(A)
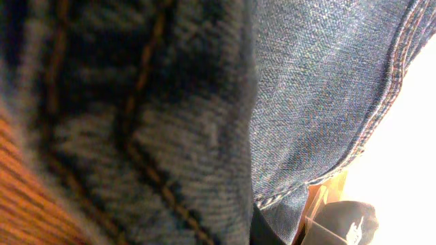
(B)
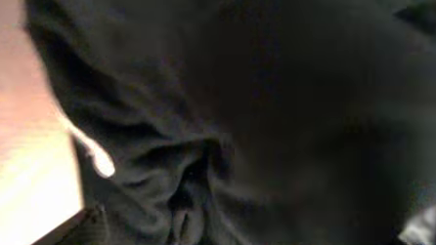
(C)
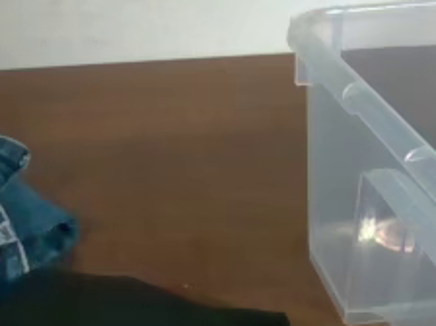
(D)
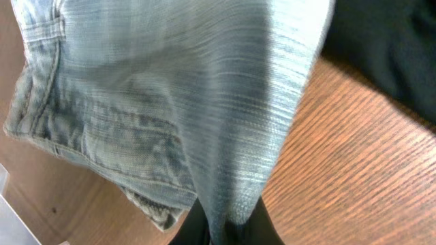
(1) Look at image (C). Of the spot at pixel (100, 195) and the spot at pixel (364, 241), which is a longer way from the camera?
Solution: Probably the spot at pixel (100, 195).
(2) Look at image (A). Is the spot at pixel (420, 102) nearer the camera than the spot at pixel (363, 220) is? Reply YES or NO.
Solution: NO
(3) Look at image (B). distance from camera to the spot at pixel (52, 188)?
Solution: Roughly 0.205m.
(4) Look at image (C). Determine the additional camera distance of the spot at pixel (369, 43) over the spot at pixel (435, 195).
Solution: Depth difference is 0.121m.
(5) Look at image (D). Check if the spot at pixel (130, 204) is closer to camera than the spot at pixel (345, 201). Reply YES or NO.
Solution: NO
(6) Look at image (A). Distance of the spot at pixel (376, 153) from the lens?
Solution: Around 0.580m.
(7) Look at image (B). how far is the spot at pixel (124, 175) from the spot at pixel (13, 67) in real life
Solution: roughly 0.116m
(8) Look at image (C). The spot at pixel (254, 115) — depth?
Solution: Roughly 0.529m from the viewpoint.
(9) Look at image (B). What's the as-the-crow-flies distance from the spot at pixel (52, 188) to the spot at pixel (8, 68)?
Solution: 0.080m or so.
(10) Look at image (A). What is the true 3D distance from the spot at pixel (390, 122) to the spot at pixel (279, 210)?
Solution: ~0.519m
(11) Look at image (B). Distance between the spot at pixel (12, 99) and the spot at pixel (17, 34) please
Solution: Looks like 0.039m.
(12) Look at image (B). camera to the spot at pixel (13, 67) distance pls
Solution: I'd say 0.176m.
